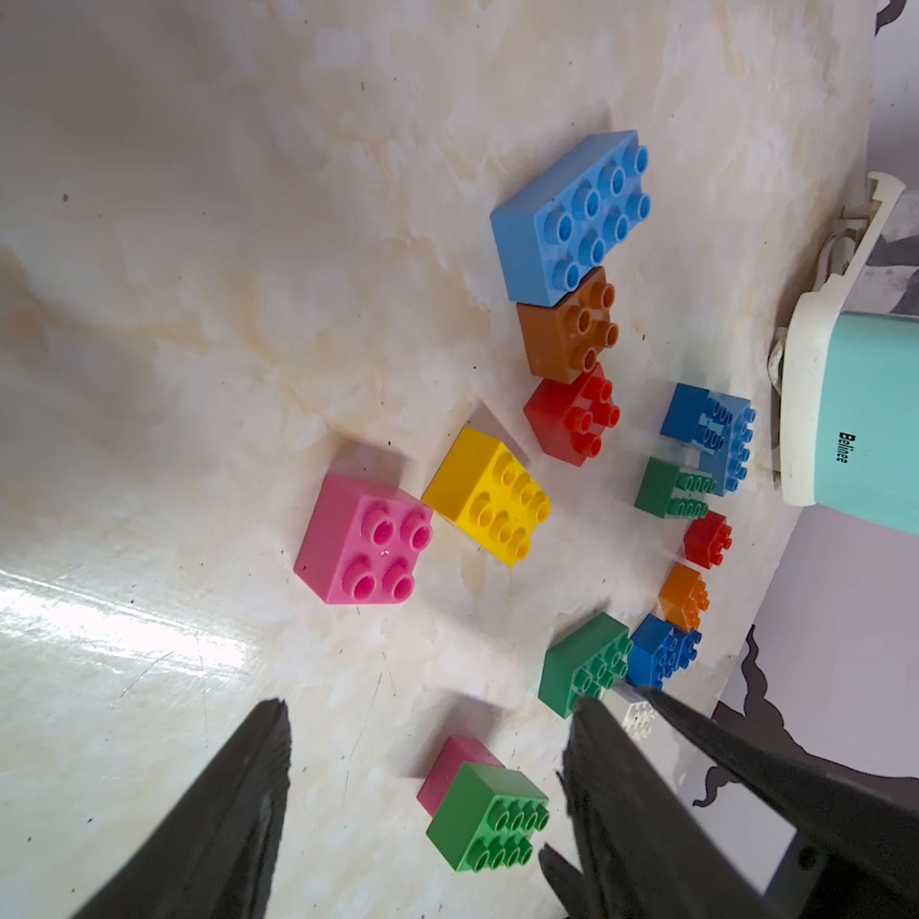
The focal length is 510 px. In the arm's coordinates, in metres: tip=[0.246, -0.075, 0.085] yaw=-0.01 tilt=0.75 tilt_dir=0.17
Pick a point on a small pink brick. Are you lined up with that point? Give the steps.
Small pink brick: at (368, 534)
Where the gripper would land, going straight down: (251, 564)
Offset right in the picture ~ 0.024 m
Offset up in the picture ~ 0.009 m
Picture right, in the arm's axes = (cos(yaw), sin(yaw)) = (cos(-0.01), sin(-0.01)) = (1.000, -0.010)
Picture up, in the arm's axes = (-sin(yaw), cos(yaw)) = (0.010, 1.000)
Move = offset right * picture right + offset up * picture up = 0.024 * (1.000, -0.010) + 0.009 * (0.010, 1.000) = (0.024, 0.009) m
New position = tip + move = (0.246, -0.075) + (0.024, 0.009) = (0.270, -0.066) m
Length of the move = sqrt(0.024**2 + 0.009**2) = 0.026 m
Lined up (within 0.02 m)? 0.026 >= 0.02, so no
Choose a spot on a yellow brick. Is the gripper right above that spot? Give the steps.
Yellow brick: at (481, 492)
Where the gripper would land, going straight down: (251, 564)
Offset right in the picture ~ 0.075 m
Offset up in the picture ~ 0.004 m
Picture right, in the arm's axes = (cos(yaw), sin(yaw)) = (cos(-0.01), sin(-0.01)) = (1.000, -0.010)
Picture up, in the arm's axes = (-sin(yaw), cos(yaw)) = (0.010, 1.000)
Move = offset right * picture right + offset up * picture up = 0.075 * (1.000, -0.010) + 0.004 * (0.010, 1.000) = (0.075, 0.003) m
New position = tip + move = (0.246, -0.075) + (0.075, 0.003) = (0.321, -0.072) m
Length of the move = sqrt(0.075**2 + 0.003**2) = 0.075 m
Lined up (within 0.02 m)? 0.075 >= 0.02, so no
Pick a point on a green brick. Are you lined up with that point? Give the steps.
Green brick: at (588, 658)
Where the gripper would land, going straight down: (251, 564)
Offset right in the picture ~ 0.176 m
Offset up in the picture ~ -0.126 m
Picture right, in the arm's axes = (cos(yaw), sin(yaw)) = (cos(-0.01), sin(-0.01)) = (1.000, -0.010)
Picture up, in the arm's axes = (-sin(yaw), cos(yaw)) = (0.010, 1.000)
Move = offset right * picture right + offset up * picture up = 0.176 * (1.000, -0.010) + (-0.126) * (0.010, 1.000) = (0.175, -0.128) m
New position = tip + move = (0.246, -0.075) + (0.175, -0.128) = (0.421, -0.203) m
Length of the move = sqrt(0.175**2 + (-0.128)**2) = 0.217 m
Lined up (within 0.02 m)? 0.217 >= 0.02, so no
